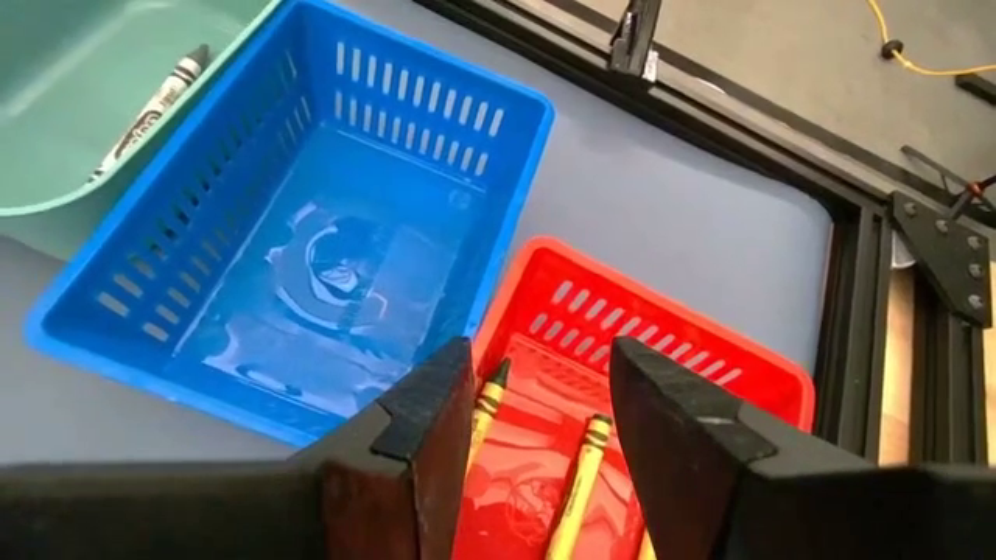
<question>Distance from the end of the fingers to the red tray at (683, 336), please. Use centimetres. Reply in plain English.</question>
<answer>About 9 centimeters.</answer>
